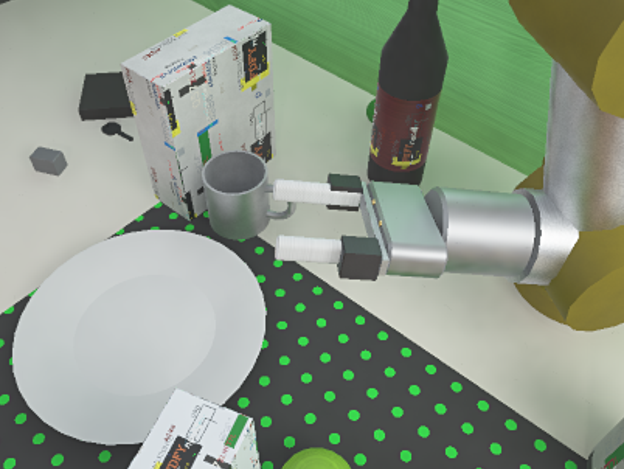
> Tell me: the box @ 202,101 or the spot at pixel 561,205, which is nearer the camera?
The spot at pixel 561,205.
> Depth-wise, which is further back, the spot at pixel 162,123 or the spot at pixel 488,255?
The spot at pixel 162,123.
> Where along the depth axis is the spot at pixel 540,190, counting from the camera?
50.7cm.
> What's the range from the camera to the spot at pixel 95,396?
57.7cm.
